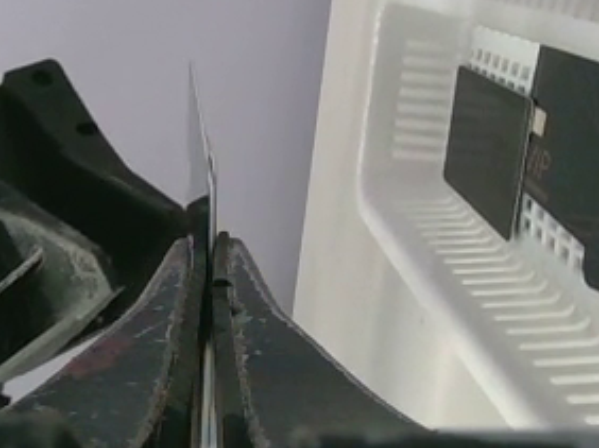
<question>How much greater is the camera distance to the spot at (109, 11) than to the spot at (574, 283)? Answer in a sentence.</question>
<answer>My estimate is 412mm.</answer>
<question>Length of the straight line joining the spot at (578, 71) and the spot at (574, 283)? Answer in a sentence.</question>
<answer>They're about 67mm apart.</answer>
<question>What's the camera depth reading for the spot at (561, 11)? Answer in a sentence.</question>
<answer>I'd estimate 291mm.</answer>
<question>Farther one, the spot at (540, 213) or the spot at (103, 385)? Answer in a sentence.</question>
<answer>The spot at (540, 213) sits farther back.</answer>
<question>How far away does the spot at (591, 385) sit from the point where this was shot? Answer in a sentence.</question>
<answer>Its depth is about 238mm.</answer>
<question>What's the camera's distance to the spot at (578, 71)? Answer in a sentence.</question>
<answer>The depth is 266mm.</answer>
